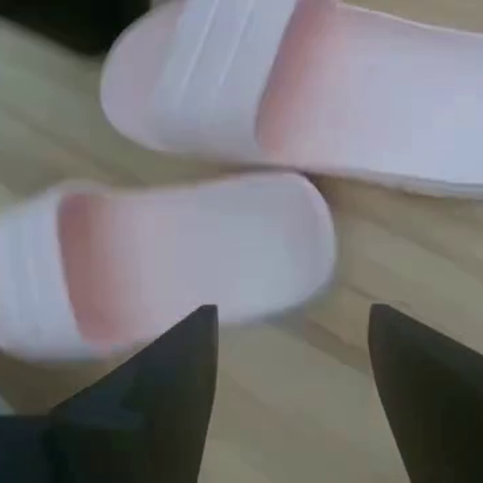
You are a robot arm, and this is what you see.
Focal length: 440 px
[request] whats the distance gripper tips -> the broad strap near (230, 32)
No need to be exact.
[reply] Close to 0.17m.
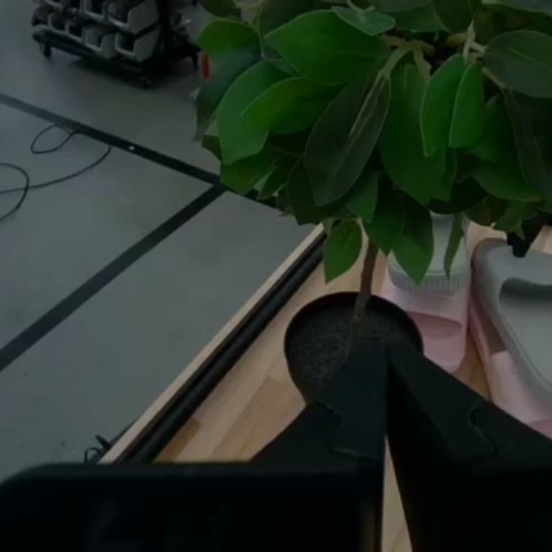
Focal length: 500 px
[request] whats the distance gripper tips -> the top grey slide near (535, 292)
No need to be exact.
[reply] Close to 0.45m.
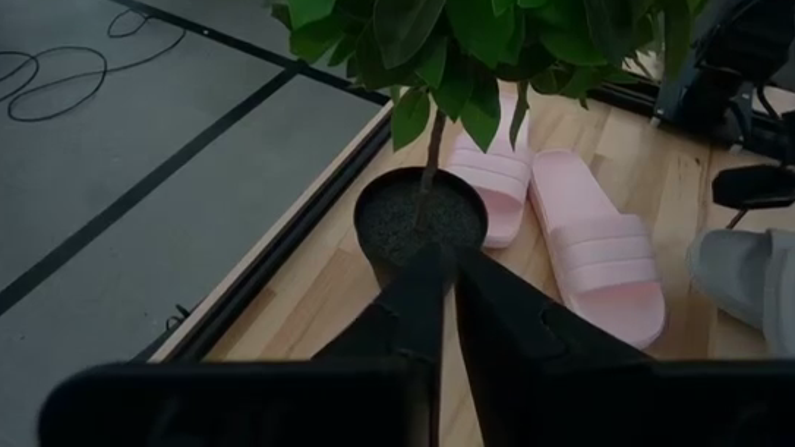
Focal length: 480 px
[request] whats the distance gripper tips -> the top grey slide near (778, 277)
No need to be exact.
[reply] Close to 0.43m.
